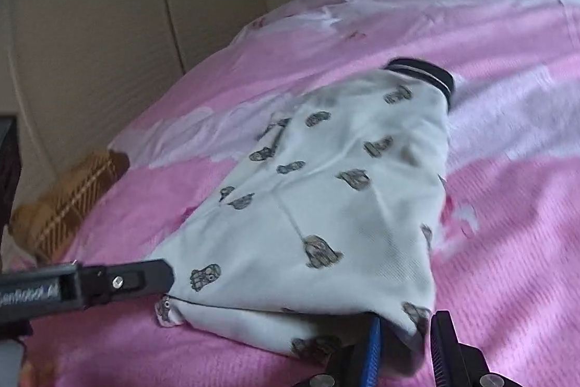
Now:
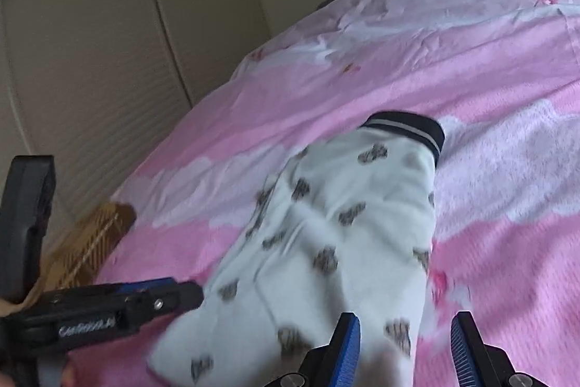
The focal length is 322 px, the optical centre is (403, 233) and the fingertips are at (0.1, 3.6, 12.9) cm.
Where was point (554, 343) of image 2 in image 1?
[556, 256]
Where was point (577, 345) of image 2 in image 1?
[577, 259]
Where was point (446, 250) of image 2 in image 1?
[451, 180]
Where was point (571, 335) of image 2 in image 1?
[572, 250]
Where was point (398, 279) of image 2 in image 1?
[425, 193]
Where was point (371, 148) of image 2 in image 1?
[396, 90]
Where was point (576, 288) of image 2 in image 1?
[572, 212]
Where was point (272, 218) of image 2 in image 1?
[287, 145]
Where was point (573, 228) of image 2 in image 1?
[568, 167]
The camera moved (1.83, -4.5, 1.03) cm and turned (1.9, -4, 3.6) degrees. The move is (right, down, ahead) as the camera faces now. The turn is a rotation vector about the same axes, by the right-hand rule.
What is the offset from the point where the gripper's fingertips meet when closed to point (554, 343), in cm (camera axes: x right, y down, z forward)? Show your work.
In image 1: (556, 256)
Lens distortion: too large to triangulate
Depth by eye ≈ 14.4 cm
Right of the camera ≈ 7.7 cm
Down from the camera ≈ 5.6 cm
Offset = (right, down, depth) - fingertips = (7.7, 5.6, 14.4) - (0.1, 3.6, 12.9) = (7.6, 2.0, 1.5) cm
Between the fingers? no
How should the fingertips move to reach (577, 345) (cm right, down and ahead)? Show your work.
In image 1: (577, 259)
Lens distortion: too large to triangulate
Depth by eye ≈ 14.0 cm
Right of the camera ≈ 8.9 cm
Down from the camera ≈ 5.7 cm
Offset = (right, down, depth) - fingertips = (8.9, 5.7, 14.0) - (0.1, 3.6, 12.9) = (8.8, 2.1, 1.1) cm
Between the fingers? no
